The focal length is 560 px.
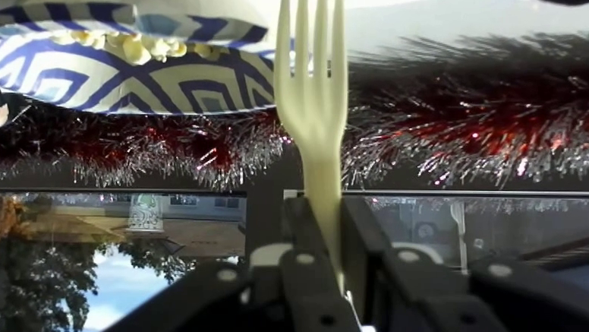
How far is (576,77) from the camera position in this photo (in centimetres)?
34.8

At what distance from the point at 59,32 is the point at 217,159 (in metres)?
0.264

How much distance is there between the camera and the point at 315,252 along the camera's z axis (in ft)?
0.427

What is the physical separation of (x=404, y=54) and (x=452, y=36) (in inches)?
1.40

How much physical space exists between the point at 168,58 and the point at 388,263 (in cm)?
18.0

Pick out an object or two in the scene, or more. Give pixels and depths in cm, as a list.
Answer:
- pale fork (315, 105): 16.9 cm
- small bowl (110, 88): 26.8 cm

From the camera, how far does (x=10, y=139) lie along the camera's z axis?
51.2cm

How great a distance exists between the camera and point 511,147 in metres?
0.373

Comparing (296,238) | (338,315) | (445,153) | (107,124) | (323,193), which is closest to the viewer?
(338,315)

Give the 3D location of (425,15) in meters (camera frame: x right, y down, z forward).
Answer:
(0.060, -0.070, 0.267)

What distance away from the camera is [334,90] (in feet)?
0.559

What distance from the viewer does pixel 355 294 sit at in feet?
0.488

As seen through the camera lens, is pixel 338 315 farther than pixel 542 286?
No

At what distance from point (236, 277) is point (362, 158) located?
0.302m

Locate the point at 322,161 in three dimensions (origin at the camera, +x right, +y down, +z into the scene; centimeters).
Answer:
(0.8, -0.1, 16.7)

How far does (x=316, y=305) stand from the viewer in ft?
0.336

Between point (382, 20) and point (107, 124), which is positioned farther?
point (107, 124)

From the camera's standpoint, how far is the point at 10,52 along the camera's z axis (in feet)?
0.669
